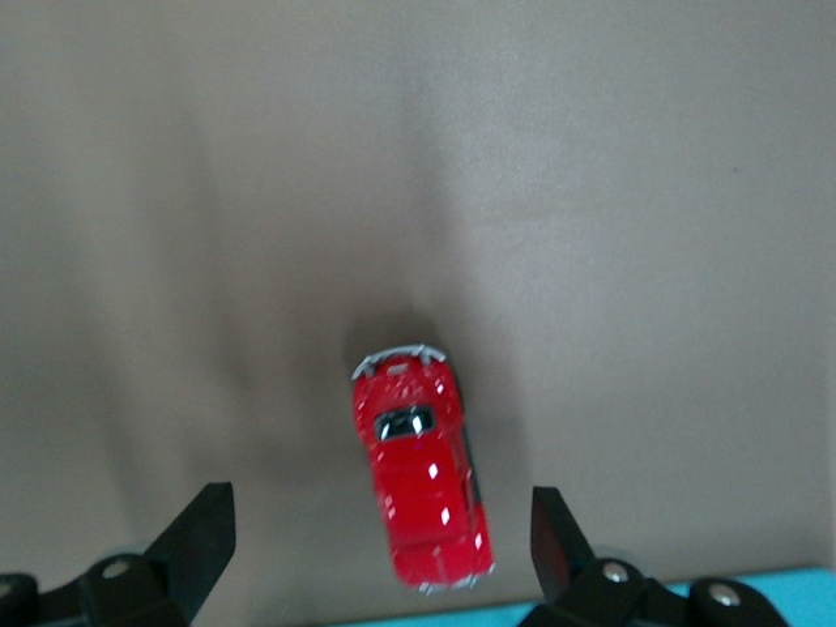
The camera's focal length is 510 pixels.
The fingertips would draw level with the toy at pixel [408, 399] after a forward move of 4 cm.
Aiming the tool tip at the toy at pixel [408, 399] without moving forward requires 1 cm right and 2 cm up.
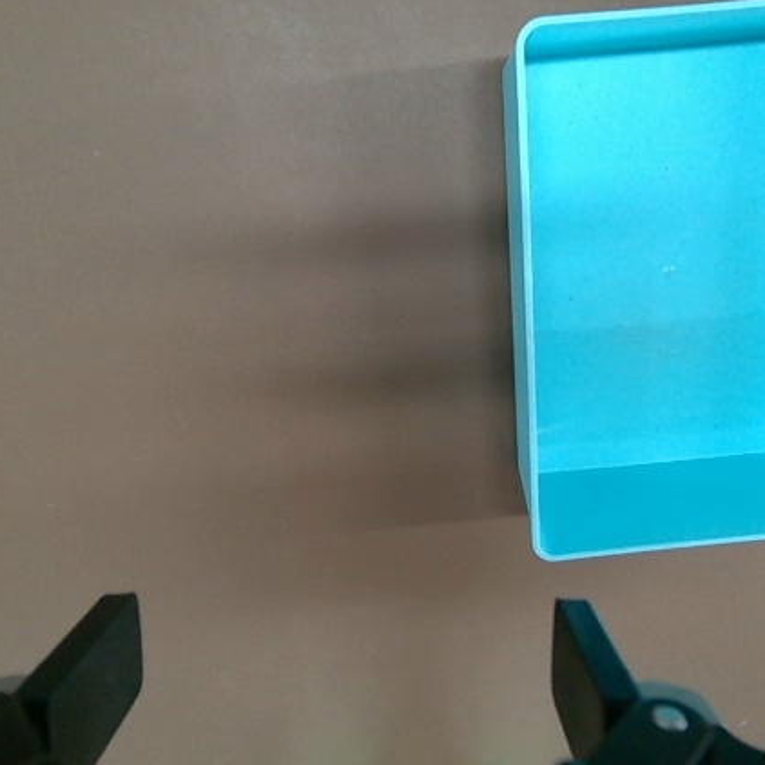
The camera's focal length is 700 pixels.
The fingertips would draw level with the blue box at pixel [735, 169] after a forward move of 33 cm.
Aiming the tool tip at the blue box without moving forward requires 24 cm right and 15 cm up.
